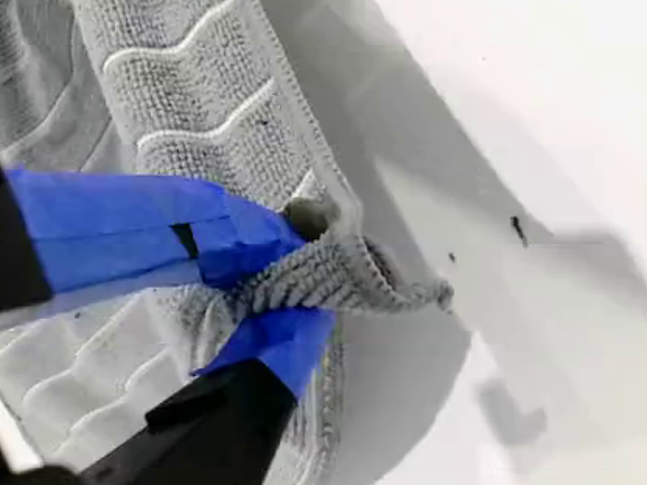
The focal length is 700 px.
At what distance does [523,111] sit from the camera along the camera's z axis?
0.537ft

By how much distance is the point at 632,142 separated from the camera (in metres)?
0.151

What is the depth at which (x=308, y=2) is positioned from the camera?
193 millimetres

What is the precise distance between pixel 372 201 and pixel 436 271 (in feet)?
0.088

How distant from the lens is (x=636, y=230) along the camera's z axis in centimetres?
15.6

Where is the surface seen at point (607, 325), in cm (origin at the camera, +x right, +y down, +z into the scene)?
(6.9, 2.0, 16.7)

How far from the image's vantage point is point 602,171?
0.513ft

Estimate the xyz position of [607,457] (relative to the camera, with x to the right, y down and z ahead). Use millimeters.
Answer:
(72, 55, 178)

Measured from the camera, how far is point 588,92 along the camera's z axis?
15.3cm

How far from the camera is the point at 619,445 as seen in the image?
17.5 cm

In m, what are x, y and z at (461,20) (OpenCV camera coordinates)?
(0.034, -0.054, 0.167)

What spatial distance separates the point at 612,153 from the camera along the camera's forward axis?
0.154 m

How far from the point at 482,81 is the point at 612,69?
0.031 metres

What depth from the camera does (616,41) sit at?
0.147 meters
